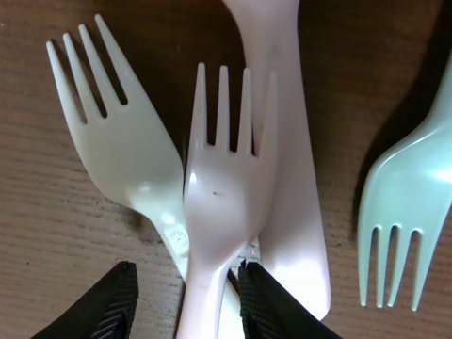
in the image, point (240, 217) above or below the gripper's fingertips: Above.
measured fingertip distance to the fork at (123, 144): 4.5 cm.
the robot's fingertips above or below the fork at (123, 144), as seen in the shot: Below.
